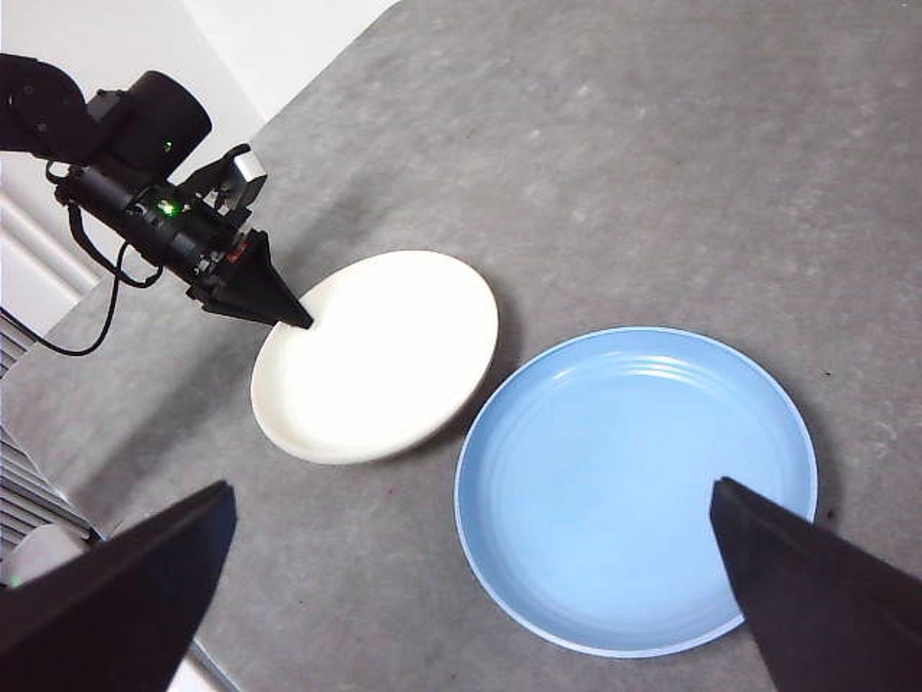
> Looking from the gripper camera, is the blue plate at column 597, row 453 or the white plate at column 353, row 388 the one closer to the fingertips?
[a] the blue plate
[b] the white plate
[a] the blue plate
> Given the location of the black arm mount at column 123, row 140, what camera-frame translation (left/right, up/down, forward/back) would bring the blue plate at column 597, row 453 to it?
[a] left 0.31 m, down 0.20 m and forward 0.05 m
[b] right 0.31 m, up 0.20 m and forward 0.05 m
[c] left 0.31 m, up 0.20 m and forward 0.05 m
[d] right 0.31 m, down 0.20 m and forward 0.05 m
[c] left 0.31 m, up 0.20 m and forward 0.05 m
